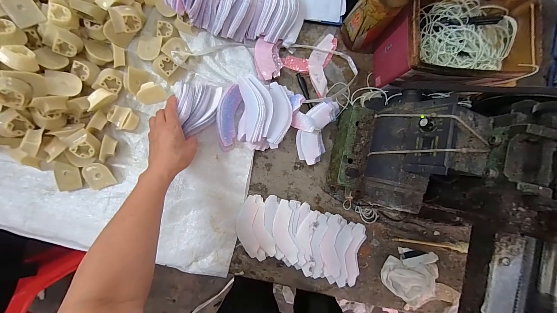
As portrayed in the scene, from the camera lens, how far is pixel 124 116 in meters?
0.445

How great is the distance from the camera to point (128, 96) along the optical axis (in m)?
0.474

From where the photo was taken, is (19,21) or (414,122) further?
(19,21)

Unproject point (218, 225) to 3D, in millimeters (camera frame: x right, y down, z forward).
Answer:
(-116, 133, 482)

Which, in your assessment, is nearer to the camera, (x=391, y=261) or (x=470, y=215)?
(x=470, y=215)

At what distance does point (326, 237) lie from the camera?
49.8cm

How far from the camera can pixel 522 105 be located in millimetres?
340

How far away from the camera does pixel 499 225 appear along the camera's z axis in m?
0.330

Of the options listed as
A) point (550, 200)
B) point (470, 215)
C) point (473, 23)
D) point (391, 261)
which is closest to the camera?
point (550, 200)

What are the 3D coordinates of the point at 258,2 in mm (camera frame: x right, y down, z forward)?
(-39, -295, 479)

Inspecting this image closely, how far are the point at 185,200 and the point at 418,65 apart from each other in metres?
0.469

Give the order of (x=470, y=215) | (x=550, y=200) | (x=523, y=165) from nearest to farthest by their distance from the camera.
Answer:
(x=550, y=200)
(x=523, y=165)
(x=470, y=215)

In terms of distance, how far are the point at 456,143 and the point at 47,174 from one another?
662 millimetres

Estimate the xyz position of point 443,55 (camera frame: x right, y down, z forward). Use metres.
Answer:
(0.293, -0.180, 0.444)

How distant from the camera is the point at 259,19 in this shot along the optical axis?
1.571 feet

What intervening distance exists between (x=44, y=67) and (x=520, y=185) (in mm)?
705

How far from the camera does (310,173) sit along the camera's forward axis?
512mm

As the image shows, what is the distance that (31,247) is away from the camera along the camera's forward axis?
0.670 metres

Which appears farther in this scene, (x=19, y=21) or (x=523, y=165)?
(x=19, y=21)

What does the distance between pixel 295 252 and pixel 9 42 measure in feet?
1.873

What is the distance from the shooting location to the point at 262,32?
487 mm

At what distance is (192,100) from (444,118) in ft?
1.274

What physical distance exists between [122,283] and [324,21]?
1.810ft
